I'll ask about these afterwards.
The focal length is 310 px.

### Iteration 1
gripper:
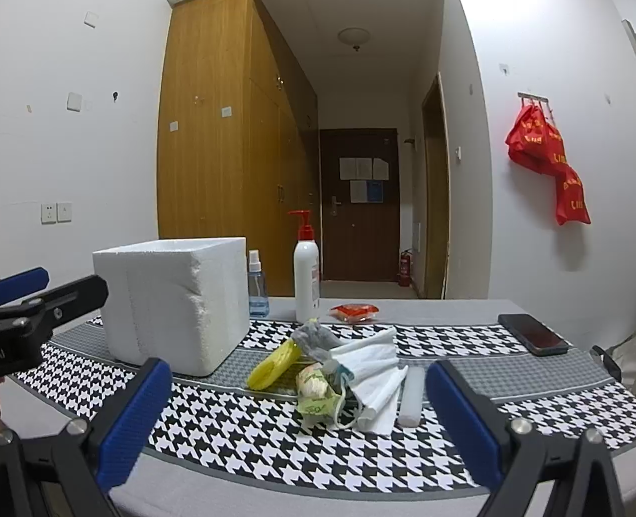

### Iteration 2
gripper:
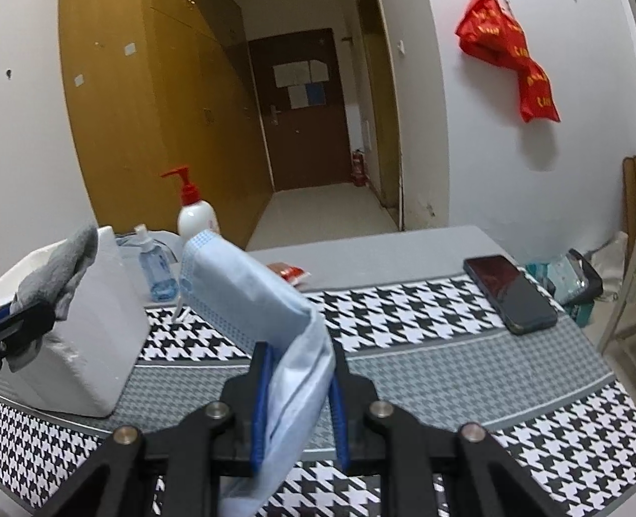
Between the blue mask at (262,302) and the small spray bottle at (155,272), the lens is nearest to the blue mask.
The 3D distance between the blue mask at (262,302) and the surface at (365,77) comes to 302 cm.
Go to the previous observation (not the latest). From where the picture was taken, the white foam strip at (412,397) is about 29 cm away.
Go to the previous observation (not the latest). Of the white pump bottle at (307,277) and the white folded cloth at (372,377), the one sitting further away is the white pump bottle.
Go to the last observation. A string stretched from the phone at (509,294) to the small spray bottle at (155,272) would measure 51 cm.
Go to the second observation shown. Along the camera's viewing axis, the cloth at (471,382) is 25 cm out.
